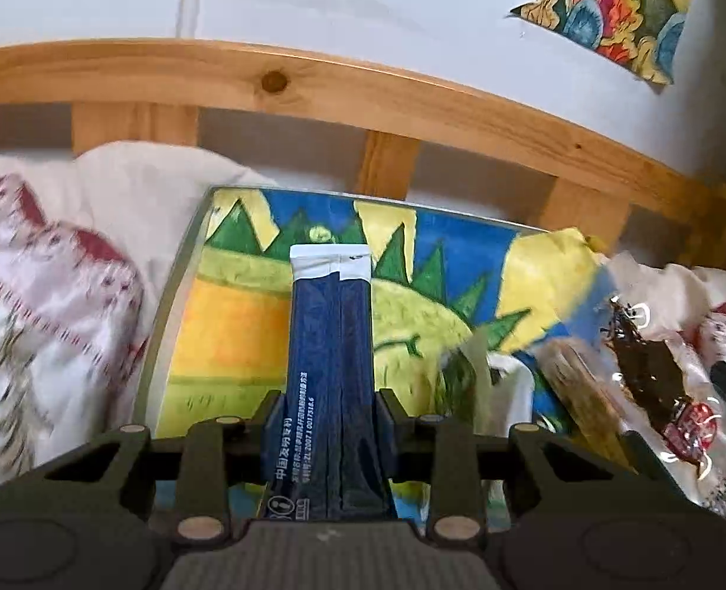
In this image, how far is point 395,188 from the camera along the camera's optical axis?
38.4 cm

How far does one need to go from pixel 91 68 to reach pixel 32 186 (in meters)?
0.115

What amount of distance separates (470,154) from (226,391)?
0.289 metres

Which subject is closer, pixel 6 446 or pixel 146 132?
pixel 6 446

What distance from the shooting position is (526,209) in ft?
1.361

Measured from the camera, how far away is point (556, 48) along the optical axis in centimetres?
37.9

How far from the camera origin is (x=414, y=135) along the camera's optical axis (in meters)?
0.355

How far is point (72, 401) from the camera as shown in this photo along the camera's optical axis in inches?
7.64

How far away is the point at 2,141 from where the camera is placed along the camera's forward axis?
28.8 cm

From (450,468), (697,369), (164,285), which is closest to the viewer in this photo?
(450,468)

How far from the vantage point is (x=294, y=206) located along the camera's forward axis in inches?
13.95

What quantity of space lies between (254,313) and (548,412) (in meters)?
0.228

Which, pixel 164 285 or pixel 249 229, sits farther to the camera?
pixel 249 229

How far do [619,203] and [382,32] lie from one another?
0.306 metres

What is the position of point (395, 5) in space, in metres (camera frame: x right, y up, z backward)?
(0.035, 0.271, -0.344)

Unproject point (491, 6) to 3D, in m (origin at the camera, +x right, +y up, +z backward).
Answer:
(0.133, 0.284, -0.350)

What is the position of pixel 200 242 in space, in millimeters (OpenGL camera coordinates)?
(-127, 41, -326)

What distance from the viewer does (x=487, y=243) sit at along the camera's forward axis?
384 millimetres

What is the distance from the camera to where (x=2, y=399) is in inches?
6.52

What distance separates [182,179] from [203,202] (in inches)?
1.06

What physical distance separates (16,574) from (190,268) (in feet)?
0.950

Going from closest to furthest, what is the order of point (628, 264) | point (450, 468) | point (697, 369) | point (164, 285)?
point (450, 468)
point (164, 285)
point (697, 369)
point (628, 264)

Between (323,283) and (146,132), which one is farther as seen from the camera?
(146,132)
